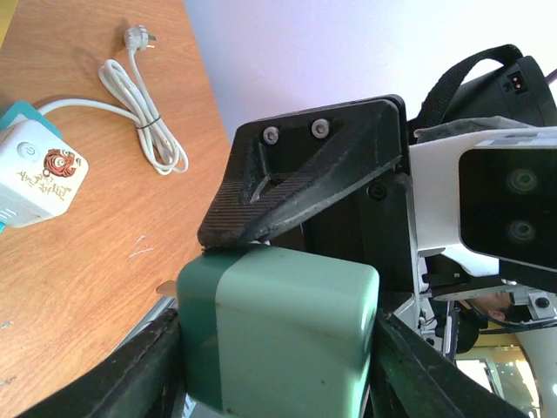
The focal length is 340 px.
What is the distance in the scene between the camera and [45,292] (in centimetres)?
31.8

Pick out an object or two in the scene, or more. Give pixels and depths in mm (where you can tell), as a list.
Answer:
- white socket cube (35, 174): 238 mm
- bundled white cable (144, 122)

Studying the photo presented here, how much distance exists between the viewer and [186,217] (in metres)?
0.555

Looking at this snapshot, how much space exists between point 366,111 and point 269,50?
667 millimetres

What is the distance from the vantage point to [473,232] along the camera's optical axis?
0.432 ft

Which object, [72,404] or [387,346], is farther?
[387,346]

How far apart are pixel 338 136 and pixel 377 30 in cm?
65.1

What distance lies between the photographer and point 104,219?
39.7cm

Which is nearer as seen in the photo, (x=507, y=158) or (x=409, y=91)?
(x=507, y=158)

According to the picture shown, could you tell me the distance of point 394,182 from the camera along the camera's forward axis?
0.133m

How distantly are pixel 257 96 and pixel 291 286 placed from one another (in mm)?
733

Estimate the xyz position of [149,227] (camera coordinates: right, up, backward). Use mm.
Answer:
(-174, -29, -466)

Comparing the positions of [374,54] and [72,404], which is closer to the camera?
[72,404]

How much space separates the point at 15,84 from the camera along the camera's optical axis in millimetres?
327

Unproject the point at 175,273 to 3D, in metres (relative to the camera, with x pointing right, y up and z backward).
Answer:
(-0.148, -0.098, -0.502)

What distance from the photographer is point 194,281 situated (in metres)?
0.078

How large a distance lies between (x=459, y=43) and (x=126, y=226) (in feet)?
2.151

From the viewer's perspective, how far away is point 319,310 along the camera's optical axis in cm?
6.7
